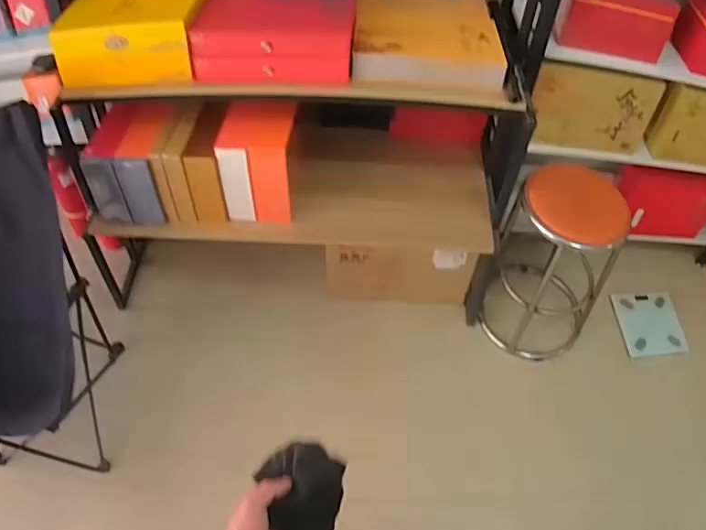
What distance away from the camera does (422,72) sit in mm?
1205

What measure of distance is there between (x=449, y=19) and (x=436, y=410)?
3.341 ft

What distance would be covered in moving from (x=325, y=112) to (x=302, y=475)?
1.200 m

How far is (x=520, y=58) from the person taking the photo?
4.271 feet

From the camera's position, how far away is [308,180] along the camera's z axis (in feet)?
5.267

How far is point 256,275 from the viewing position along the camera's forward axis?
5.397 feet

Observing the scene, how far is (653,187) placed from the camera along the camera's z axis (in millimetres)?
1643

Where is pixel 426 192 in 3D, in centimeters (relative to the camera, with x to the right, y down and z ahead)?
(20.3, -20.3, 155.4)

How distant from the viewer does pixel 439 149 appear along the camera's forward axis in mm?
1577

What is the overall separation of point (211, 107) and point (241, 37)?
0.739ft

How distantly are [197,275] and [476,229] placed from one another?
0.852 meters

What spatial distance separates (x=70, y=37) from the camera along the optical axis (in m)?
1.137

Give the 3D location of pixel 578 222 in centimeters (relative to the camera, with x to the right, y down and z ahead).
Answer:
(54.2, -10.7, 127.8)

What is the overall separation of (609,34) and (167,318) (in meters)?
1.541

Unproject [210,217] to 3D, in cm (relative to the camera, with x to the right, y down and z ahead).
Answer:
(-37.7, -12.6, 144.6)

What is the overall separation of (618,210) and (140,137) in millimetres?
1217

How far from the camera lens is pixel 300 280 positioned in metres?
1.638

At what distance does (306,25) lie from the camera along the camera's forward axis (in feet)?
3.956
